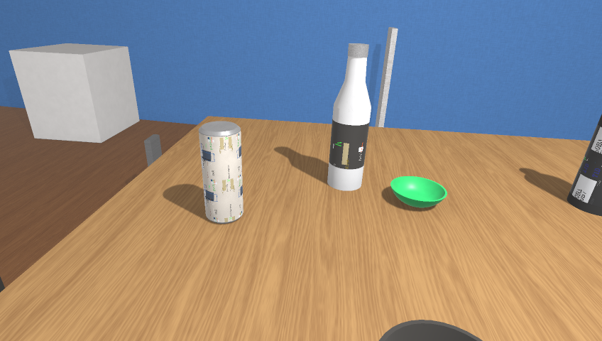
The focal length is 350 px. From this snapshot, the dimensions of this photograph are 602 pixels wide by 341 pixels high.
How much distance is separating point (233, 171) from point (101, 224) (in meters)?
0.20

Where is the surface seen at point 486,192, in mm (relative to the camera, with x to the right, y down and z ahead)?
(322, 38, 607)

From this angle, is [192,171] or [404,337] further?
[192,171]

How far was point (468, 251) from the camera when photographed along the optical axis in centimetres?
45.2

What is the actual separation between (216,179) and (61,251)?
200 mm

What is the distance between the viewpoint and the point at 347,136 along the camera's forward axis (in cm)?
55.0

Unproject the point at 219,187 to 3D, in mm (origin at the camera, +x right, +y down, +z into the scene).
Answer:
(-106, 22, 457)

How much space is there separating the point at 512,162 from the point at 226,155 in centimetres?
61.7

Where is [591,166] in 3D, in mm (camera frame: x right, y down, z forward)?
(451, -6, 542)

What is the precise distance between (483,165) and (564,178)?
0.467 ft

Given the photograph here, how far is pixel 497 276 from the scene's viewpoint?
41.0 cm

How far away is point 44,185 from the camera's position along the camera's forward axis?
227.1 cm

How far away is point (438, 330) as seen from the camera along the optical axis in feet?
0.77

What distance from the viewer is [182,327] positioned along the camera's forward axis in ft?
1.08

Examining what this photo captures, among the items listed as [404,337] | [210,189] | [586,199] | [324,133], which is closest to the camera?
[404,337]

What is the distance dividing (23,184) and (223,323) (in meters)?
2.60

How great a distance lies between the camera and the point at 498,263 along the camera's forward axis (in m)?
0.43

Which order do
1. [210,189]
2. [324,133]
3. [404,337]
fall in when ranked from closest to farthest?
[404,337] → [210,189] → [324,133]

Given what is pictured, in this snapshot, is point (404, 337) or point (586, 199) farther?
point (586, 199)

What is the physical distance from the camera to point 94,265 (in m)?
0.40

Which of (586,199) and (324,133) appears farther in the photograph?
(324,133)

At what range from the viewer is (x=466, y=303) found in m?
0.37

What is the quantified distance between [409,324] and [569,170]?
67.9 centimetres
